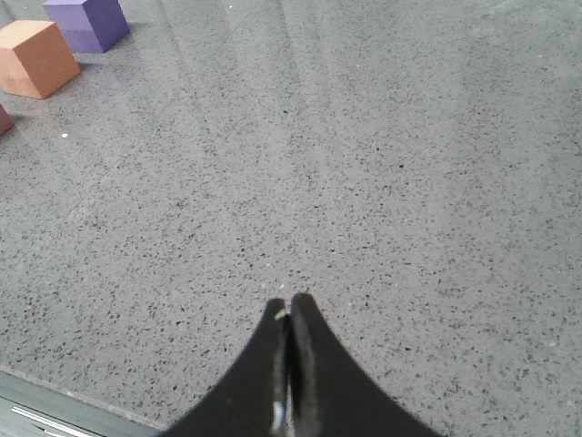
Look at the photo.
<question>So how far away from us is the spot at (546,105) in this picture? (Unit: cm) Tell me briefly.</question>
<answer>About 32.9 cm.</answer>
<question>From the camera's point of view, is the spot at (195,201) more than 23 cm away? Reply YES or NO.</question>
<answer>YES.</answer>
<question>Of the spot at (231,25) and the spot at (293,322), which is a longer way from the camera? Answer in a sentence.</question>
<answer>I'd go with the spot at (231,25).</answer>
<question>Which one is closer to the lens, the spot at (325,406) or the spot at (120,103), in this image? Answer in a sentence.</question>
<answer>It looks like the spot at (325,406) is nearer.</answer>
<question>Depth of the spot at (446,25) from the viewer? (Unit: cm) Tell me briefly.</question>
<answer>About 44.3 cm.</answer>
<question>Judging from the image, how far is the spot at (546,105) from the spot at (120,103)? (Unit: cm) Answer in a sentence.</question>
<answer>The distance is about 38.6 cm.</answer>
